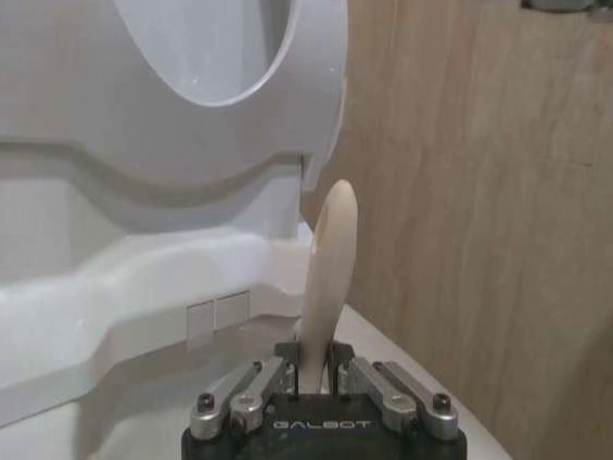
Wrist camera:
Prompt: How far off is the brush located at [326, 269] from whoever took this picture?
[A] 0.114 m [B] 0.258 m [C] 0.388 m [D] 0.172 m
Response: D

Prompt: If I drew a straight line from the point at [182, 73] to the brush located at [326, 269], how long would it be?
[A] 0.467 m [B] 0.745 m [C] 0.292 m
Response: C

Prompt: Roughly how far is the point at [211, 324] from the point at [187, 270] in the actual scene?
[A] 0.085 m [B] 0.029 m [C] 0.146 m [D] 0.050 m
Response: D

Prompt: closest to cam between the point at [262, 266] and the point at [588, 348]?
[A] the point at [262, 266] [B] the point at [588, 348]
Response: A

Prompt: Quick one: depth of the point at [182, 73]?
[A] 0.554 m [B] 0.382 m
Response: B

Prompt: Say how far the point at [262, 266] is from the point at [214, 85].
[A] 0.168 m [B] 0.257 m [C] 0.395 m [D] 0.109 m
Response: A

Prompt: which one is more distant the point at [187, 270] or the point at [457, 211]
[A] the point at [187, 270] [B] the point at [457, 211]
Response: B

Prompt: How much distance separates the camera from the point at [214, 85]?
[A] 1.840 m [B] 0.669 m [C] 1.109 m [D] 0.403 m
Response: D

